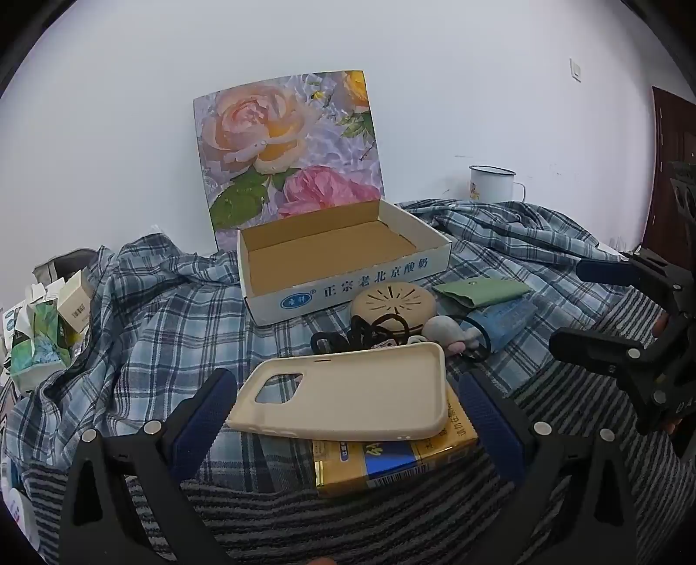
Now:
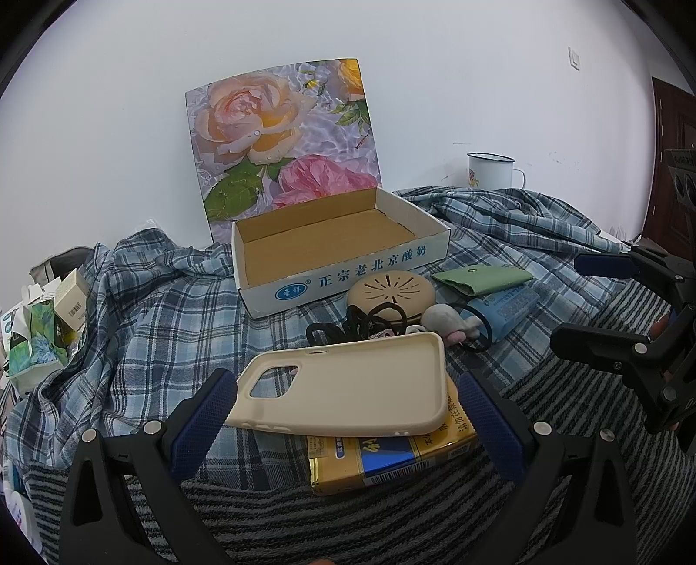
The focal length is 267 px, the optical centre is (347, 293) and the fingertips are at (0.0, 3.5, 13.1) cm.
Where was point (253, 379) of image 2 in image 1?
[258, 386]
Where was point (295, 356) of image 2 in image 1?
[300, 364]
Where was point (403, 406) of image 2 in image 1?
[404, 412]
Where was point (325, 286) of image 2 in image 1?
[329, 296]
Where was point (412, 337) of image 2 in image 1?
[413, 347]
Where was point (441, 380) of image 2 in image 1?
[442, 387]
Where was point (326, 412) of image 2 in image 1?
[331, 418]
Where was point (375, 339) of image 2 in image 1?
[378, 348]
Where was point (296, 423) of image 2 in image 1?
[301, 427]
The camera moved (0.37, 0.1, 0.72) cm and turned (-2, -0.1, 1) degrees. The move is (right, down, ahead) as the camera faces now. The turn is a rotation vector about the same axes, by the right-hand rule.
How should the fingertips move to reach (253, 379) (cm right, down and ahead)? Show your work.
In image 1: (258, 386)
Lens distortion: small
With the camera's turn undone = (258, 386) rotated by (2, 0.1, -1) degrees = (261, 377)
Shift in x = 261 − 253 = 8 px, too small to triangulate
Depth by eye ≈ 19.4 cm
Right of the camera ≈ -7.4 cm
Down from the camera ≈ 6.8 cm
From the fingertips = (right, down, depth) − fingertips = (-7.4, 6.8, 19.4) − (0.0, 3.5, 13.1) = (-7.4, 3.3, 6.3) cm
Between the fingers? no
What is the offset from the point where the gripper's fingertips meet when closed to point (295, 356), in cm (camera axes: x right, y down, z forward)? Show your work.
In image 1: (300, 364)
Lens distortion: small
With the camera's turn undone = (300, 364) rotated by (2, 0.1, -1) degrees = (302, 355)
Shift in x = 302 − 295 = 7 px, too small to triangulate
Depth by eye ≈ 19.9 cm
Right of the camera ≈ -4.0 cm
Down from the camera ≈ 4.8 cm
From the fingertips = (right, down, depth) − fingertips = (-4.0, 4.8, 19.9) − (0.0, 3.5, 13.1) = (-4.0, 1.3, 6.8) cm
Between the fingers? no
